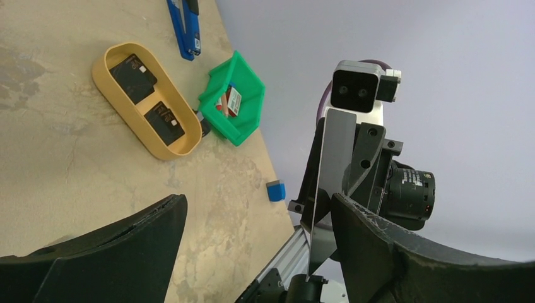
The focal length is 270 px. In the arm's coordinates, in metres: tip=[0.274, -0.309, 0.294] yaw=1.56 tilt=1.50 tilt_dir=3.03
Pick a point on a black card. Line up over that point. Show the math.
Black card: at (136, 80)
Spot straight below the gripper: (38, 266)
Offset right in the image: about 0.005 m
Offset up in the image: about 0.278 m
Image right, in the arm's axes = (cos(yaw), sin(yaw)) = (cos(1.56), sin(1.56)) = (0.011, 1.000)
Image up, in the arm's axes = (-sin(yaw), cos(yaw)) = (-1.000, 0.011)
Move = offset right * image right + offset up * image up = 0.005 * (0.011, 1.000) + 0.278 * (-1.000, 0.011) = (-0.278, 0.008) m
Goal = tip + move = (0.274, -0.309) + (-0.278, 0.008) = (-0.004, -0.301) m
Length of the move = sqrt((-0.278)^2 + 0.008^2) = 0.278 m
Lined up already (within 0.02 m)? 0.278 >= 0.02, so no
